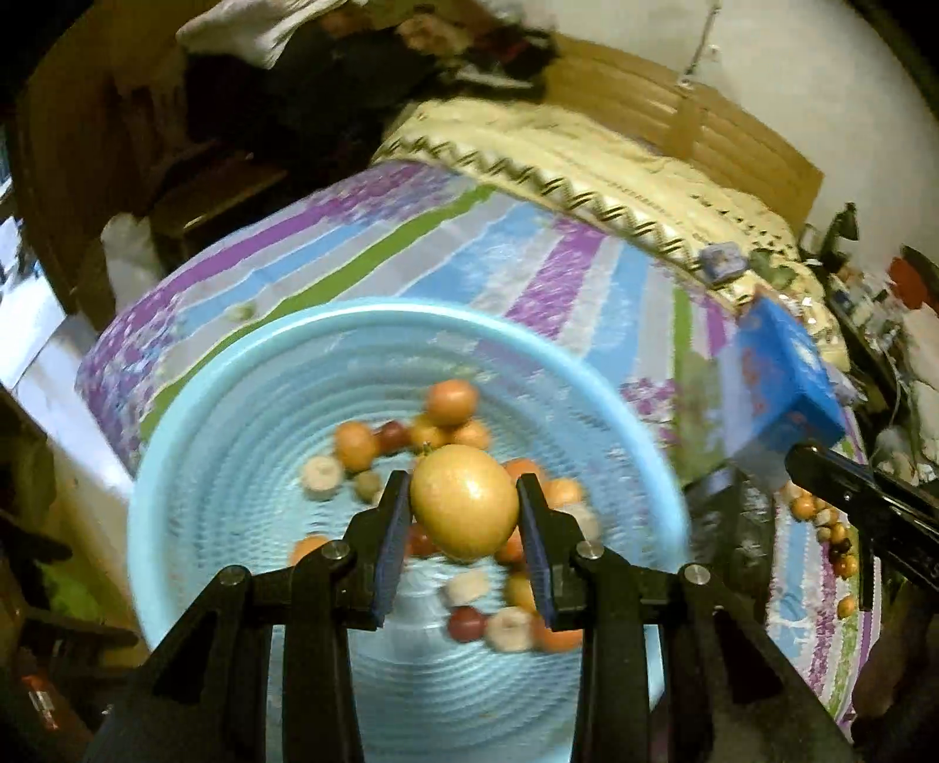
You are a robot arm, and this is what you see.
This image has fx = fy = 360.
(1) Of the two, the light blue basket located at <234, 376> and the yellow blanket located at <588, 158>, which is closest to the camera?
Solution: Going with the light blue basket.
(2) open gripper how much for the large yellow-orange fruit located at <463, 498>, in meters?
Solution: Close to 0.04 meters.
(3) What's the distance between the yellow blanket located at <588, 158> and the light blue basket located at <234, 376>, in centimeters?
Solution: Roughly 100 centimeters.
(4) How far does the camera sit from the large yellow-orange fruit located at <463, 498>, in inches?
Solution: 4 inches.
